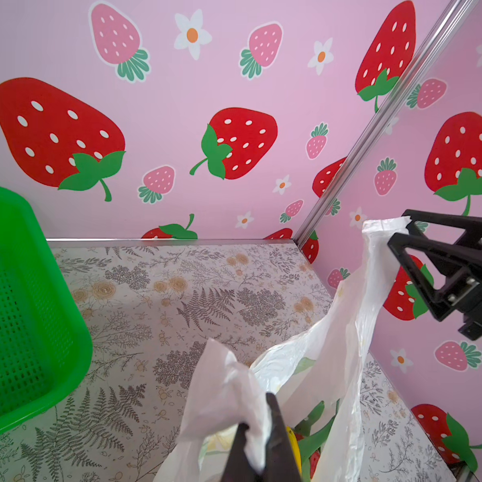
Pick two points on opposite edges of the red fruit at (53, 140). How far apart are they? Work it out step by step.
Actual size ≈ 15.7 cm
Endpoints: (36, 180), (73, 97)
Apparent size = √((73 - 36)² + (180 - 97)²) = 91 px
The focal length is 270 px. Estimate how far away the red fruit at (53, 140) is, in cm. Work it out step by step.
Depth = focal length · actual size / apparent size = 270 · 15.7 / 91 = 46.6 cm
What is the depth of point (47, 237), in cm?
55.4
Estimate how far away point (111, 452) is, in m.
0.372
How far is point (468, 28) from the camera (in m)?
0.610
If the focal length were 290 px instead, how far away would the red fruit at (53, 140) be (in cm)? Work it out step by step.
Depth = focal length · actual size / apparent size = 290 · 15.7 / 91 = 50.0 cm
